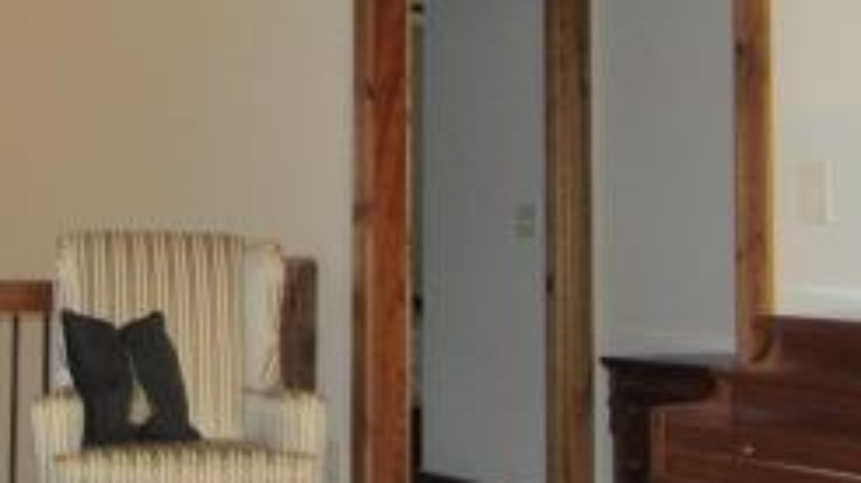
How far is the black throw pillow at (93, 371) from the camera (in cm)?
393.2
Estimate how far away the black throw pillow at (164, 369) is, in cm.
403.5
